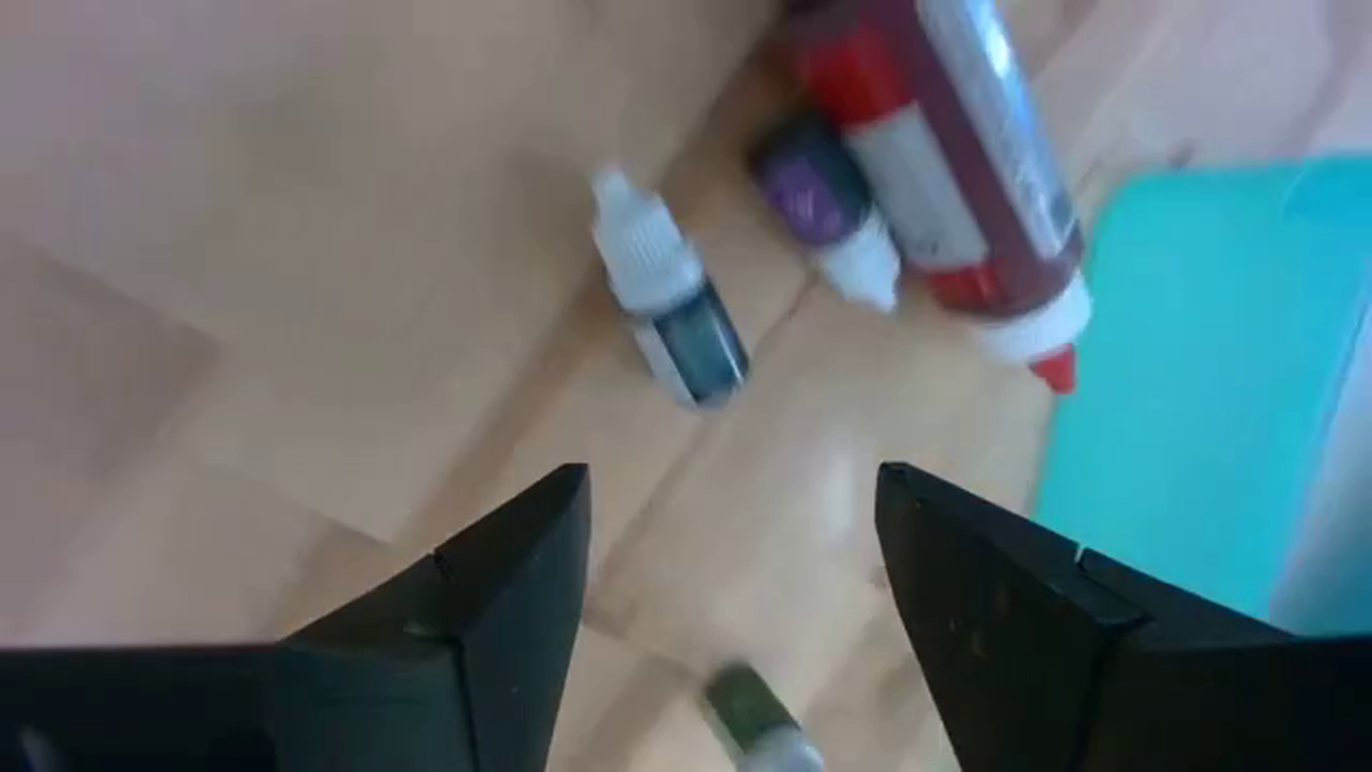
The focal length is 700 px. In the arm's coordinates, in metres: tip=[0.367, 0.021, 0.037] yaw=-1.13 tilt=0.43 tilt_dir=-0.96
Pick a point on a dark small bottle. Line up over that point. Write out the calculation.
Dark small bottle: at (674, 322)
Where the gripper would land: (637, 408)
Gap right in the image ≈ 0.001 m
Gap up in the image ≈ 0.023 m
Image right, in the arm's axes = (cos(yaw), sin(yaw)) = (cos(-1.13), sin(-1.13)) = (0.427, -0.904)
Image up, in the arm's axes = (-sin(yaw), cos(yaw)) = (0.904, 0.427)
Move = gap right × image right + gap up × image up = 0.001 × (0.427, -0.904) + 0.023 × (0.904, 0.427) = (0.021, 0.009) m
Goal = tip + move = (0.367, 0.021) + (0.021, 0.009) = (0.388, 0.030) m
Distance to move = √(0.021² + 0.009²) = 0.023 m
Lined up already (within 0.02 m)? 0.023 ≥ 0.02, so no
